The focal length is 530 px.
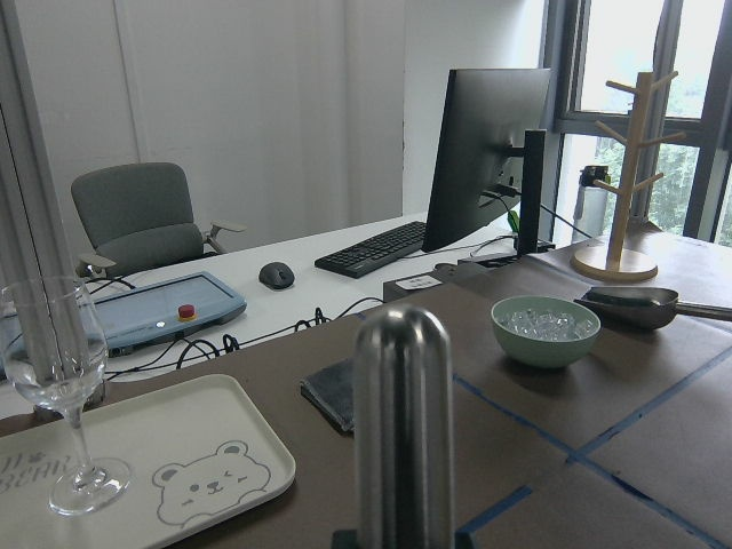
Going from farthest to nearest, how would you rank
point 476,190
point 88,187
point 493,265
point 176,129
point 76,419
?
point 176,129, point 88,187, point 493,265, point 476,190, point 76,419

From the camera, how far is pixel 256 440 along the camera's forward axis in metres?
0.547

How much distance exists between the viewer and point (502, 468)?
509 millimetres

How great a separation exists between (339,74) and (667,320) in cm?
211.7

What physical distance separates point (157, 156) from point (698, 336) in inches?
89.76

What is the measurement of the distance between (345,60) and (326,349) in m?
2.051

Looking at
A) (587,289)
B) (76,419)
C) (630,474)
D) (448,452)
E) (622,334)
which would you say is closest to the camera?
(448,452)

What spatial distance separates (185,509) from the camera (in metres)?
0.464

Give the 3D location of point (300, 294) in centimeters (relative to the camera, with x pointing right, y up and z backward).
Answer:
(-14.5, -3.7, -116.2)

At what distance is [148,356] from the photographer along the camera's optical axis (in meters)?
0.912

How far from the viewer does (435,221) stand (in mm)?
955

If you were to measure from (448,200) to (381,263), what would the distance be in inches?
14.77

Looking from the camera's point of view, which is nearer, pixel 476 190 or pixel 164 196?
pixel 476 190

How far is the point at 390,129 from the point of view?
234.7 centimetres

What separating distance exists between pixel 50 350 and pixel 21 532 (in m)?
0.164

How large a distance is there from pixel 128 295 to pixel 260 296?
267 mm

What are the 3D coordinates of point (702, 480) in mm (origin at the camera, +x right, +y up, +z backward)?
(311, -188, -490)

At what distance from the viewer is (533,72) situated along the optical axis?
1158 millimetres

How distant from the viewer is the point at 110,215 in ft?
6.482

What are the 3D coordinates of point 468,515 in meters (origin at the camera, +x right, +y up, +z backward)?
(0.087, -0.204, -0.456)

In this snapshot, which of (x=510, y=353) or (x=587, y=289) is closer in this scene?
(x=510, y=353)

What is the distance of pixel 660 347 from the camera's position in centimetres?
72.3

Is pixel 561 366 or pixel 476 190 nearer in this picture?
pixel 561 366
